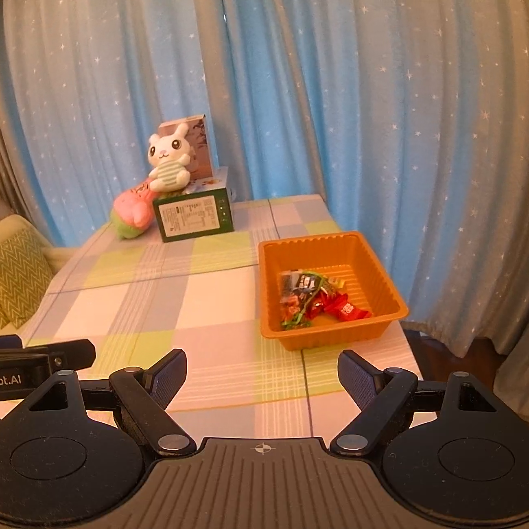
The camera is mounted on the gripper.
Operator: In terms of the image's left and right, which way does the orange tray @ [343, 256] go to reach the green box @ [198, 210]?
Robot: Left.
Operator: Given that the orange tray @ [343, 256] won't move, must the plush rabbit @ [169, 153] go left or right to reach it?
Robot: Right.
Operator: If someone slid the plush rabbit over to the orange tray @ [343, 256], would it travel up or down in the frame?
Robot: Down.
